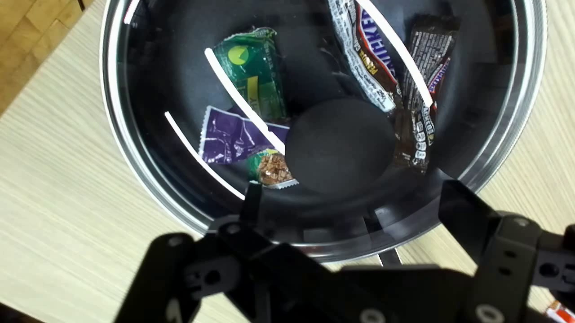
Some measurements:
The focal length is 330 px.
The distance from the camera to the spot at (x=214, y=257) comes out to 10.4 cm.
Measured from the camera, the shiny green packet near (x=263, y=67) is 24.1 cm away.
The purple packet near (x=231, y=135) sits 22.6 cm from the camera.
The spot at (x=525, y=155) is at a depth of 32.0 cm.
